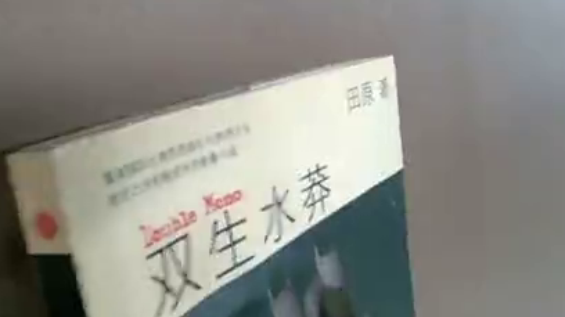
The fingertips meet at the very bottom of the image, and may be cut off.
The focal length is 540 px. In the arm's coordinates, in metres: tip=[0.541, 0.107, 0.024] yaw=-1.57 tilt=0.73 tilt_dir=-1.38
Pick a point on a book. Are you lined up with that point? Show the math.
Book: at (201, 234)
Spot straight below the gripper: (216, 306)
Offset right in the image ≈ -0.011 m
Offset up in the image ≈ 0.024 m
Image right, in the arm's axes = (cos(yaw), sin(yaw)) = (cos(-1.57), sin(-1.57)) = (0.001, -1.000)
Image up, in the arm's axes = (-sin(yaw), cos(yaw)) = (1.000, 0.001)
Move = offset right × image right + offset up × image up = -0.011 × (0.001, -1.000) + 0.024 × (1.000, 0.001) = (0.024, 0.011) m
New position = tip + move = (0.541, 0.107) + (0.024, 0.011) = (0.565, 0.118) m
Length of the move = √(0.024² + 0.011²) = 0.026 m
Lined up (within 0.02 m)? 0.026 ≥ 0.02, so no
